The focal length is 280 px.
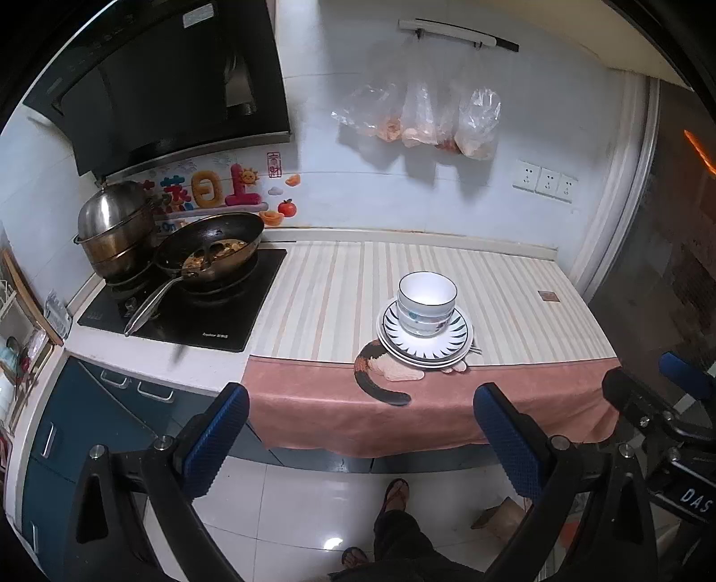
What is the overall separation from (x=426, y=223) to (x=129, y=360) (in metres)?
0.912

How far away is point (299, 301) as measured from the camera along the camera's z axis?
64.3 cm

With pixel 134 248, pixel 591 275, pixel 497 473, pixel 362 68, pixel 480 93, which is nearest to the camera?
pixel 480 93

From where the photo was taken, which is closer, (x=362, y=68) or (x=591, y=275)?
(x=362, y=68)

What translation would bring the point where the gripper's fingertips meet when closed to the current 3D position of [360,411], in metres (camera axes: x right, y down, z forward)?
(0.001, 0.154, 0.332)

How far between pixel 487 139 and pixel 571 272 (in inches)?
24.36

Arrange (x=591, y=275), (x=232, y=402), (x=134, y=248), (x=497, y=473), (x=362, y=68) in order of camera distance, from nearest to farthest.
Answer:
(x=232, y=402) < (x=362, y=68) < (x=134, y=248) < (x=591, y=275) < (x=497, y=473)

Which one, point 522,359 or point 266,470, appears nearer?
point 522,359

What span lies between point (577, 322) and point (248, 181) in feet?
3.495

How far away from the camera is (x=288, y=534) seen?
763 millimetres

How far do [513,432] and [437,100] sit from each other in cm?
69.9

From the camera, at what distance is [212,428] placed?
77mm

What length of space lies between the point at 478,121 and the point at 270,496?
1403mm

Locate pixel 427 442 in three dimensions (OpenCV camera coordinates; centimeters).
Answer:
(14.6, 29.9, 53.6)

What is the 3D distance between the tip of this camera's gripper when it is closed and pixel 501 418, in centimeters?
6.9

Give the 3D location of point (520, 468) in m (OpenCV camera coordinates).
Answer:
(0.052, 0.053, 0.067)

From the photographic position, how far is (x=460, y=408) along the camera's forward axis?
463mm

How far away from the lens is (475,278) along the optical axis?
0.740 metres

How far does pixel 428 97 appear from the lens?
491 millimetres

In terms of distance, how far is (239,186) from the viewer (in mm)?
729

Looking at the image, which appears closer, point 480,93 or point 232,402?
point 232,402

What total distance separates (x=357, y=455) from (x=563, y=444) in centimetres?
59.8

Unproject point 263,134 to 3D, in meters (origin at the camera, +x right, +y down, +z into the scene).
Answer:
(-0.238, -0.420, 0.552)

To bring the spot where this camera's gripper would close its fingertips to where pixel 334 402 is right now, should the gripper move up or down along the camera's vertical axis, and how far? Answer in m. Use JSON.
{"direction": "down", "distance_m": 0.136}

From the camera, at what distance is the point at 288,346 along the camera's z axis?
54.4cm

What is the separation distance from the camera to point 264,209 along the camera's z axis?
0.792 metres

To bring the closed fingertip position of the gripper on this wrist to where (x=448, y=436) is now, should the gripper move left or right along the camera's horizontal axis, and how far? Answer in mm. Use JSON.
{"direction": "right", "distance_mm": 188}
